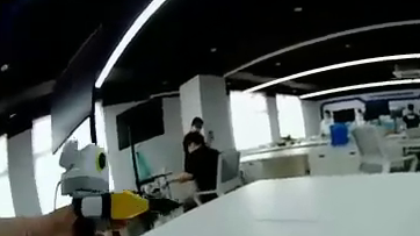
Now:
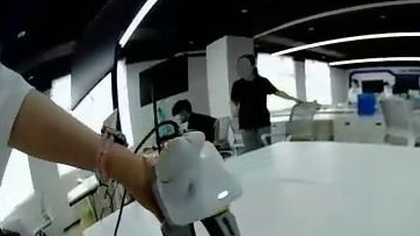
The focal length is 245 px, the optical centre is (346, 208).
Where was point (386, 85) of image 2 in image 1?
[358, 113]
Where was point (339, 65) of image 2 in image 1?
[310, 97]
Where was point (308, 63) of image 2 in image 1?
[279, 98]
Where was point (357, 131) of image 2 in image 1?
[332, 163]
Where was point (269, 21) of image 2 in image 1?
[239, 58]
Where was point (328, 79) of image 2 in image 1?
[300, 112]
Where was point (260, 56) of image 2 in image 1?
[232, 94]
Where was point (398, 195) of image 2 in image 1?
[375, 224]
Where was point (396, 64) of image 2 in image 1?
[365, 91]
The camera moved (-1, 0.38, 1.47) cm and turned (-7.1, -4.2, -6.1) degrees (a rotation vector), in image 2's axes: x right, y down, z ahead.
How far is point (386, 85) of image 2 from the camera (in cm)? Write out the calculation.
In image 1: (358, 113)
Lens distortion: too large to triangulate
Depth ≈ 481.0 cm
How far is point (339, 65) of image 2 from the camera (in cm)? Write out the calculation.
In image 1: (310, 97)
Lens distortion: too large to triangulate
Depth ≈ 513.4 cm
